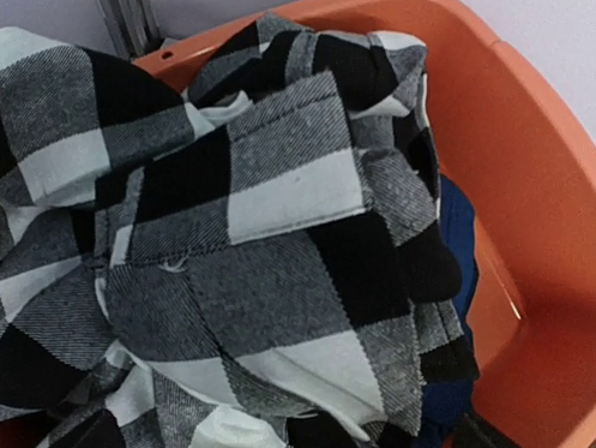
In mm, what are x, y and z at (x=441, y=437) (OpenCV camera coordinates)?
(83, 120, 198)

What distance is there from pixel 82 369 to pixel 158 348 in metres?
0.039

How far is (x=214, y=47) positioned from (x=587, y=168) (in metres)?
0.218

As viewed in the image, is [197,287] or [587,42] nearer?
[197,287]

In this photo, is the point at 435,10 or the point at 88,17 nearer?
the point at 435,10

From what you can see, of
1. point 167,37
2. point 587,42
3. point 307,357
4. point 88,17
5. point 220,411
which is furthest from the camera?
point 167,37

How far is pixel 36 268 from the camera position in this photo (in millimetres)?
141

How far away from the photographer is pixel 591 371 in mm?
177

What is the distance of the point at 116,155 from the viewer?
152mm

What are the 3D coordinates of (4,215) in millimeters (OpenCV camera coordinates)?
(-150, -5, 169)

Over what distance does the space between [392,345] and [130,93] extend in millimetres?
134

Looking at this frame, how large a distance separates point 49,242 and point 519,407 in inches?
10.25

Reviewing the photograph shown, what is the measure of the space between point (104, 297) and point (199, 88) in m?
0.115

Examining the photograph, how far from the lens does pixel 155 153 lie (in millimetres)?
157

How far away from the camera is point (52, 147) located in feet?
0.452

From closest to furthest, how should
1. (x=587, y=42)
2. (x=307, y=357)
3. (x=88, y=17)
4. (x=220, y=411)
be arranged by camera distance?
1. (x=307, y=357)
2. (x=220, y=411)
3. (x=587, y=42)
4. (x=88, y=17)

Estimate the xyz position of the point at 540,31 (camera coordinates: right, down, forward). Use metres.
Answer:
(0.169, -0.133, 0.225)

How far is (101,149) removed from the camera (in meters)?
0.150

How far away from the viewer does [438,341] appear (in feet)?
0.517

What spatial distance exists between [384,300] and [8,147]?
0.461 ft

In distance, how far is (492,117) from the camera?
23.5 centimetres

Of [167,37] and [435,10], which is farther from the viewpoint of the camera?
[167,37]

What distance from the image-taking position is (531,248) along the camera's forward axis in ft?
0.807
